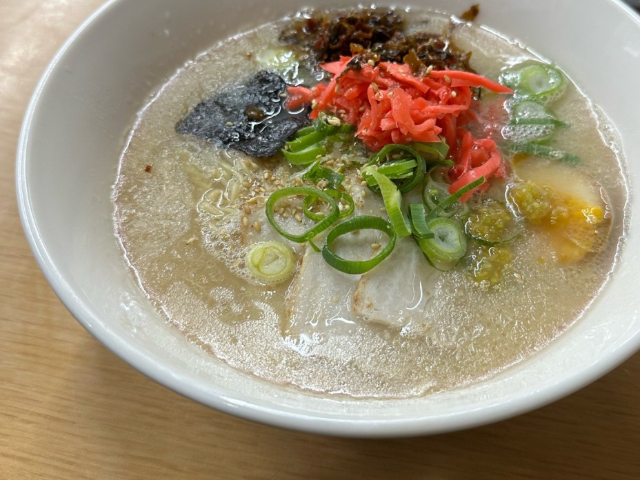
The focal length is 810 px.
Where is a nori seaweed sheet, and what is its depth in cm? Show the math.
Position in the image: (246, 116)
Edge pixels: (177, 125), (307, 110)
Size in the image = sqrt((307 - 177)^2 + (125 - 110)^2) = 131 px
Actual size ≈ 4.5 cm
Depth = focal length * actual size / size in the image = 810 * 4.5 / 131 = 27.8 cm
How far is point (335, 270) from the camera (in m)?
0.241
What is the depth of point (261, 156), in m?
0.267
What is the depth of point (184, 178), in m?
0.265
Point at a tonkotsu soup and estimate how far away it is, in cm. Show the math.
Position in the image: (372, 201)
Edge pixels: (114, 198), (625, 205)
Size in the image = sqrt((625 - 114)^2 + (205 - 198)^2) = 511 px
Actual size ≈ 16.0 cm
Depth = focal length * actual size / size in the image = 810 * 16.0 / 511 = 25.4 cm
